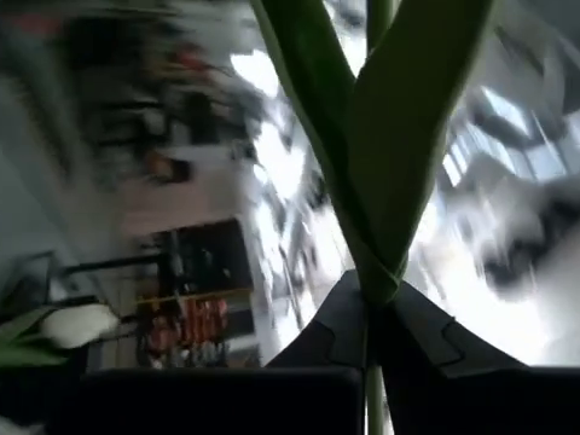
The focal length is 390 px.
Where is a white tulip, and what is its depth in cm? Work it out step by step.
Location: (74, 325)
Edge pixels: (73, 307), (85, 343)
Span in the image = sqrt((85 - 73)**2 + (343 - 307)**2) = 38 px
True span ~ 3.2 cm
Depth = focal length * true span / span in the image = 390 * 3.2 / 38 = 32.8 cm
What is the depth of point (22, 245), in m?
2.715
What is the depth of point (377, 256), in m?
0.090
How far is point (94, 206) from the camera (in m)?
3.997
